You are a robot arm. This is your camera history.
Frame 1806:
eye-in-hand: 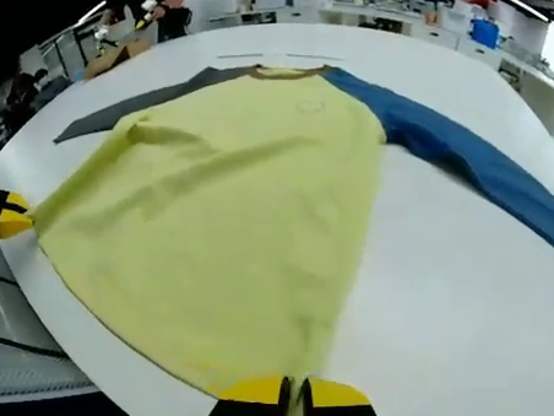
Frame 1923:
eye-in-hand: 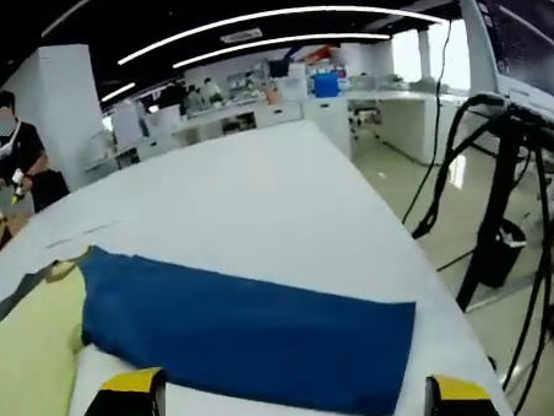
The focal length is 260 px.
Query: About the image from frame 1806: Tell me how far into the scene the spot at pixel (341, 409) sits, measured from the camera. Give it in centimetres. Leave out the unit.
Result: 6.7
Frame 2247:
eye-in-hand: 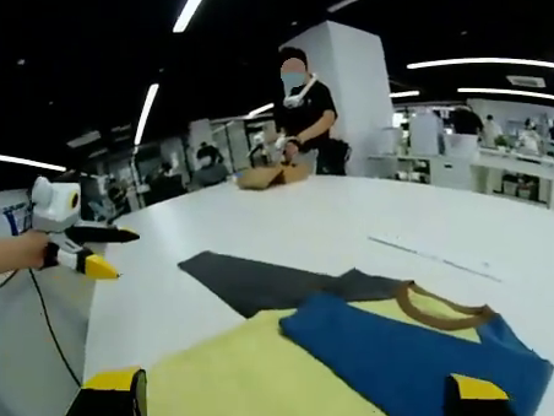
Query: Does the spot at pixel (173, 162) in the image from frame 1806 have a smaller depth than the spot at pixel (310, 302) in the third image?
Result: Yes.
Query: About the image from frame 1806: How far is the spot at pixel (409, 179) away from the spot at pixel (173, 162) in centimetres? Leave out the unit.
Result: 21.1
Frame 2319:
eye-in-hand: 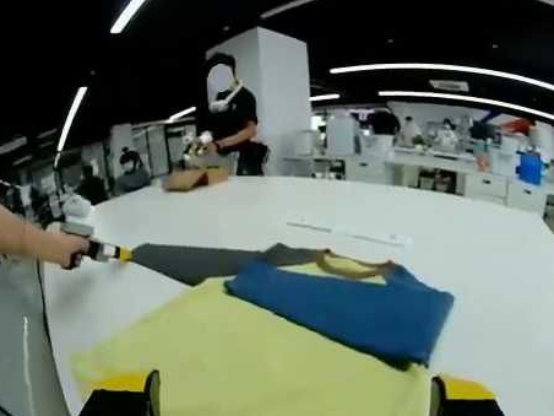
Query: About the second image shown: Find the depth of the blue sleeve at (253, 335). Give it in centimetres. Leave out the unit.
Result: 16.5
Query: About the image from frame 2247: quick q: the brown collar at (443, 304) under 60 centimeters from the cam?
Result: Yes.
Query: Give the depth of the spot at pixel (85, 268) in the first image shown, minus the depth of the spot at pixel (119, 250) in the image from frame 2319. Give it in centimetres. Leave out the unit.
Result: -31.1
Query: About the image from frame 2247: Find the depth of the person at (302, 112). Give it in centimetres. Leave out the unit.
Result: 157.8
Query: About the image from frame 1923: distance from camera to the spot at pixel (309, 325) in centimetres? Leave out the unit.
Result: 16.4
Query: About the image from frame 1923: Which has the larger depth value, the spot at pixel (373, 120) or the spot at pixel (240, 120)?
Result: spot at pixel (240, 120)
